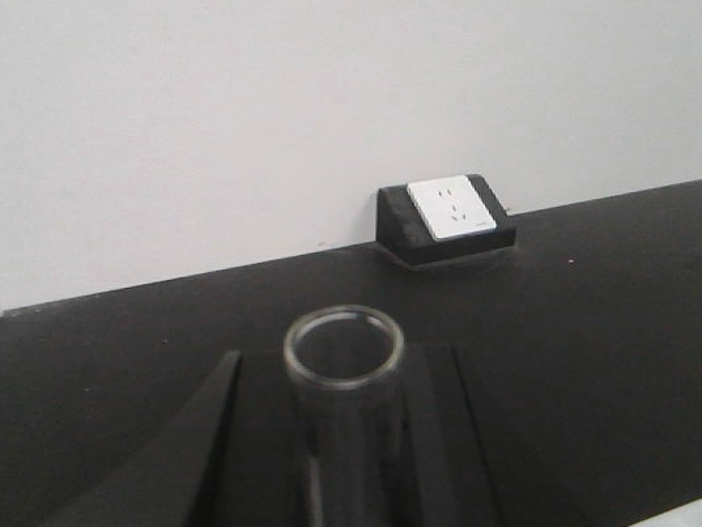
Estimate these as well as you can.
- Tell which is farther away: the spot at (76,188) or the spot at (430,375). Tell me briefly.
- The farther one is the spot at (76,188).
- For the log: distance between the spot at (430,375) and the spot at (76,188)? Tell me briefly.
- It comes to 597 millimeters.
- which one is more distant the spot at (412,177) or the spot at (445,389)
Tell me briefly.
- It would be the spot at (412,177).
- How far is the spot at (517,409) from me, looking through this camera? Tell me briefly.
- I'd say 499 millimeters.
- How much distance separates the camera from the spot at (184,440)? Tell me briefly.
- 88 millimeters, roughly.
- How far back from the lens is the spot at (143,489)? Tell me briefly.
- It's 78 millimeters away.
